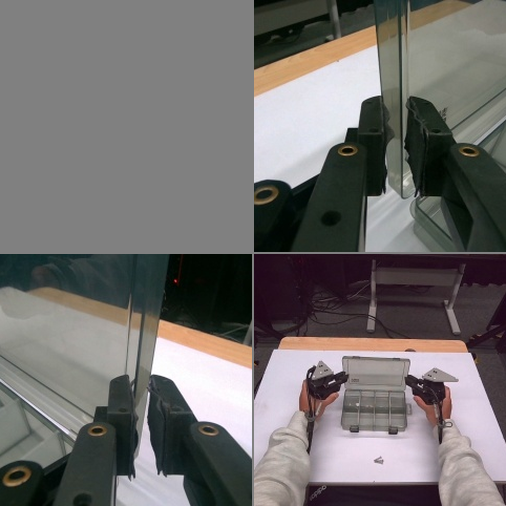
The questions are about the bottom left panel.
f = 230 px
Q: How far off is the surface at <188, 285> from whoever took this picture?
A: about 170.2 centimeters
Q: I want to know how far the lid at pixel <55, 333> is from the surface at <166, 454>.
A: about 11.8 centimeters
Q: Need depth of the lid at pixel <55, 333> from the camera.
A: about 16.0 centimeters
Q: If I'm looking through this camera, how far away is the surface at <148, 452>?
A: about 18.9 centimeters
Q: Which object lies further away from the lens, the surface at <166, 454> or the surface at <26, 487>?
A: the surface at <166, 454>
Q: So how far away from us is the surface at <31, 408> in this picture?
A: about 16.7 centimeters
